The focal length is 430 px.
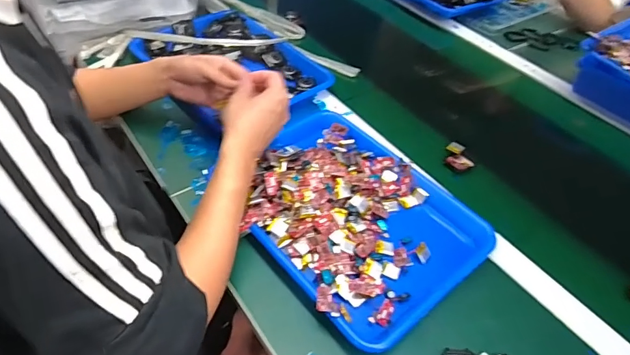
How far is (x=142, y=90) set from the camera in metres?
0.62

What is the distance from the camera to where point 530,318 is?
0.49 meters

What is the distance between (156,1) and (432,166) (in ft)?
1.92

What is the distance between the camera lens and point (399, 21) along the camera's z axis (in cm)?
109.0

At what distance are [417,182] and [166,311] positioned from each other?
1.246ft

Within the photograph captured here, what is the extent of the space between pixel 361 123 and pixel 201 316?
42.7 cm

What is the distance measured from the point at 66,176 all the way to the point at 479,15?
1.00 metres

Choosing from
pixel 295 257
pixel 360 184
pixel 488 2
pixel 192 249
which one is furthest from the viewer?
pixel 488 2

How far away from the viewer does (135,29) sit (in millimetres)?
809

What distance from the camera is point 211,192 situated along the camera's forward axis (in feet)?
1.59

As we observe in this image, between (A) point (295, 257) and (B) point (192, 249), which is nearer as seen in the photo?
(B) point (192, 249)

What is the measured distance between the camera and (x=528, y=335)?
47.5cm

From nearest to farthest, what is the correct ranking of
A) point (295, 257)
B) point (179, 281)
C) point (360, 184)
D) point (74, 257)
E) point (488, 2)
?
1. point (74, 257)
2. point (179, 281)
3. point (295, 257)
4. point (360, 184)
5. point (488, 2)

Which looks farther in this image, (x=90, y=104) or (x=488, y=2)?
(x=488, y=2)

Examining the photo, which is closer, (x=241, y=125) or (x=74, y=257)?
(x=74, y=257)

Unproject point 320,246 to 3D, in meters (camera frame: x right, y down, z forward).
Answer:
(0.006, 0.083, 0.520)

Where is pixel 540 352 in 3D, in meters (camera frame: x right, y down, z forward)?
(0.237, 0.184, 0.466)

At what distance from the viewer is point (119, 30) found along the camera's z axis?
0.81 m

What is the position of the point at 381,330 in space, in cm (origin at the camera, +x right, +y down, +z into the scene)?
(7.2, 16.8, 47.8)

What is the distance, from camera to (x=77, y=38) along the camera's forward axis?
78.7 cm

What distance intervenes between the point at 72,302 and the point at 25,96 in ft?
0.49

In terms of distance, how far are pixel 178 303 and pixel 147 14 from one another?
0.62 metres

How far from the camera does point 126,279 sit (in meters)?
0.34
